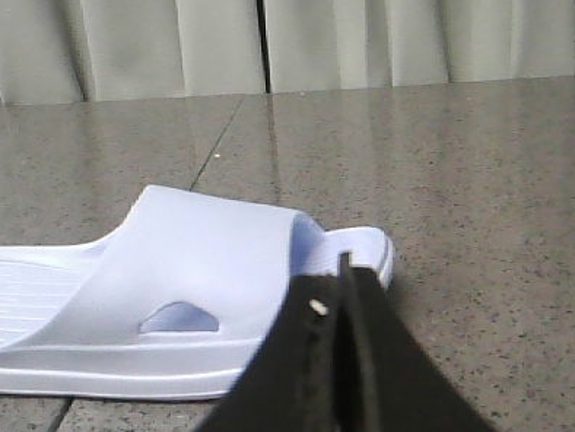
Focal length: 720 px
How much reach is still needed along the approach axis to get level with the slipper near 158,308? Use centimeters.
14.4 centimeters.

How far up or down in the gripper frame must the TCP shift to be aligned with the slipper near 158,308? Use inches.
Move 3.8 inches down.

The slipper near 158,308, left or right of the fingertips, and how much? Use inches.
Close to 2.7 inches to the left.

